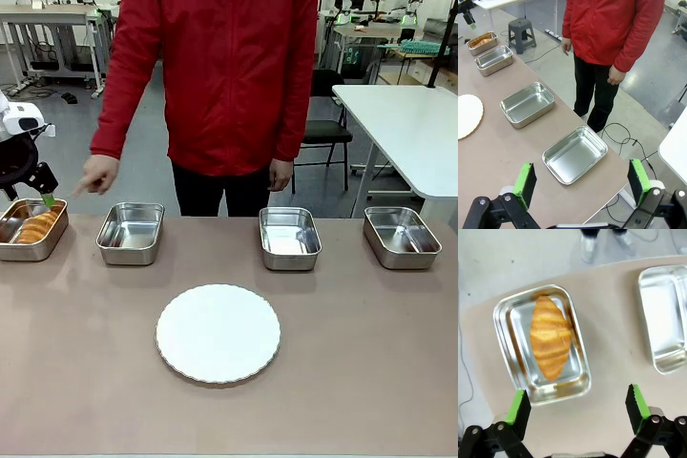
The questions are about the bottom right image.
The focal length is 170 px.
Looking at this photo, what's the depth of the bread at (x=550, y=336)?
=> about 26.8 centimetres
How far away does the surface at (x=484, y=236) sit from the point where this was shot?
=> about 108.5 centimetres
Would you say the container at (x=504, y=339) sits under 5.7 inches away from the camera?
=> no
